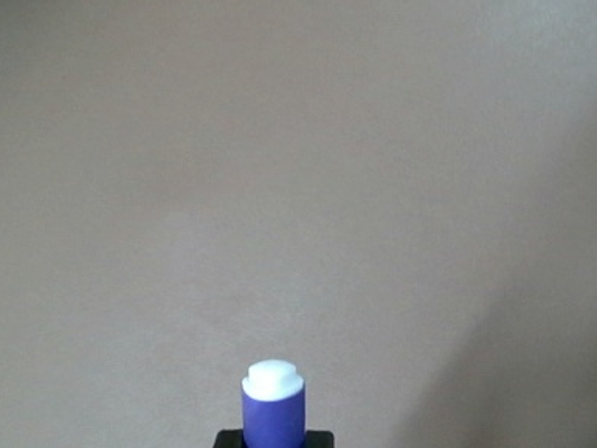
Find the depth of the spot at pixel (402, 104).
It's 35.4 centimetres away.
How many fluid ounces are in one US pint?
There are 16 US fluid ounces in one US pint.
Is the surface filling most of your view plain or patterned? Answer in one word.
Plain
Compare the depth of the spot at pixel (441, 109) and the dark purple pen seen at (272, 423). Which is farther?
My answer is the spot at pixel (441, 109).
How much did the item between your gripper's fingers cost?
I can't tell from the photo.
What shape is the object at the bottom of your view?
It is roughly cylindrical, with a narrower rounded tip on top.
How much farther off is the spot at pixel (135, 30) than the spot at pixel (312, 379)?
My estimate is 6.7 centimetres.
